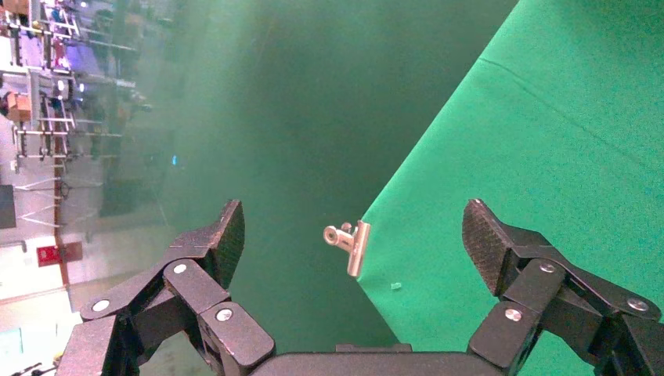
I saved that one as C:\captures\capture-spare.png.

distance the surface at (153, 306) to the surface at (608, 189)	303 mm
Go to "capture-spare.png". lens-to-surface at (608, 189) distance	253 mm
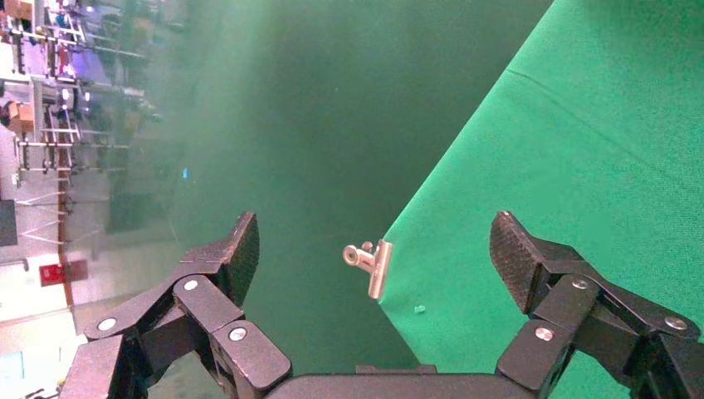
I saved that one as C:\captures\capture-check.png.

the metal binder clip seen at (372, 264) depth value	437 mm
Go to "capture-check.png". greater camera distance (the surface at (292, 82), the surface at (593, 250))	the surface at (292, 82)
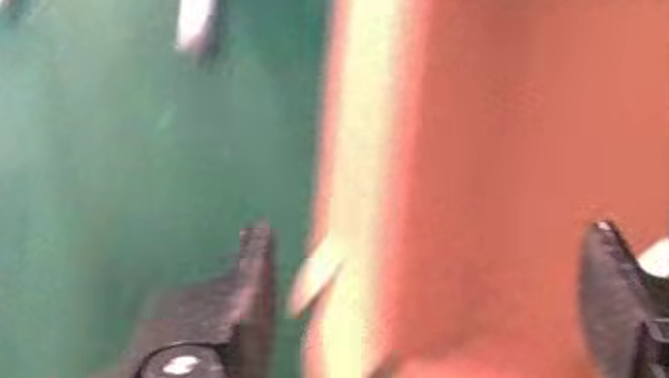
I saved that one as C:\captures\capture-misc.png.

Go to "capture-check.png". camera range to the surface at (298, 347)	605 mm
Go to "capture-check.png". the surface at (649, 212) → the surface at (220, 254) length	285 mm
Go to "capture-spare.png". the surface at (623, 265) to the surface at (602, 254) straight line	14 mm
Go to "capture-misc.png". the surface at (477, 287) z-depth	321 mm
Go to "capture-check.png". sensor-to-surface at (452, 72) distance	354 mm
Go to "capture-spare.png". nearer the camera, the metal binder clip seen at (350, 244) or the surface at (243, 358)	the surface at (243, 358)
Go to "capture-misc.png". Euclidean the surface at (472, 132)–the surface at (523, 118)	20 mm
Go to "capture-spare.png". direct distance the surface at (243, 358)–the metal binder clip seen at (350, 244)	369 mm
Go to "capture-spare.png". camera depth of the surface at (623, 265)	251 mm
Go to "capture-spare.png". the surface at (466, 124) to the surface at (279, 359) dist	304 mm
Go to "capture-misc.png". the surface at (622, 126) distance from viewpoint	286 mm
